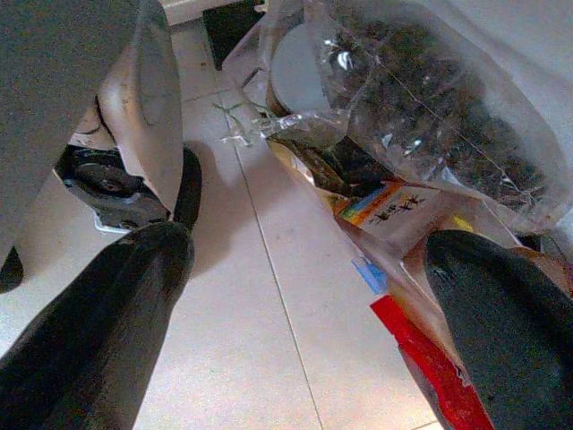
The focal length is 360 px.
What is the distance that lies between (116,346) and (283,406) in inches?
23.31

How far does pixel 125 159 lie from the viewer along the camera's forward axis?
0.784 ft

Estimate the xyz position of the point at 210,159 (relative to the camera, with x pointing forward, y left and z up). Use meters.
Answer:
(0.564, 0.116, 0.080)

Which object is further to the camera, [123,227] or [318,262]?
[318,262]

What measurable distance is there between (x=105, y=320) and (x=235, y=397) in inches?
22.92

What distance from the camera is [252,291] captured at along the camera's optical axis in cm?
56.7

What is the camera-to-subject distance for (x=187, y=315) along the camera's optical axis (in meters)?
0.557

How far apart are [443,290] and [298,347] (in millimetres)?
517

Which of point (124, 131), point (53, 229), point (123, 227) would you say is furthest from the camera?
point (53, 229)

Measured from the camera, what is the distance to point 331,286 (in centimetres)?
57.2

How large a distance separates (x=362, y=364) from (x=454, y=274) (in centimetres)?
54.7

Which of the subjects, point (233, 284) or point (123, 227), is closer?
point (123, 227)

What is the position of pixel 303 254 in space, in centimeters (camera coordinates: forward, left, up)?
(57.3, -2.8, -6.8)

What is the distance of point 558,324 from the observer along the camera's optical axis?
0.202ft

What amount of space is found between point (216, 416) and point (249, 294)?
20.2 centimetres

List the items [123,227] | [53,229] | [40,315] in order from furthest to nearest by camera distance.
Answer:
1. [53,229]
2. [123,227]
3. [40,315]

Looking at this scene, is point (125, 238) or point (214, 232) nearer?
point (125, 238)

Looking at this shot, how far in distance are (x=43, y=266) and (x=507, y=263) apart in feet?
2.064

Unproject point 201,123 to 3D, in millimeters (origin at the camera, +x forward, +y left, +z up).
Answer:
(557, 129, 135)

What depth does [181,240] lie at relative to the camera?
0.300 feet

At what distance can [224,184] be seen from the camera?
0.566 m

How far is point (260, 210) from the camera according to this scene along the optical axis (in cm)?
56.9

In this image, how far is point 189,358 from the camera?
1.834 feet
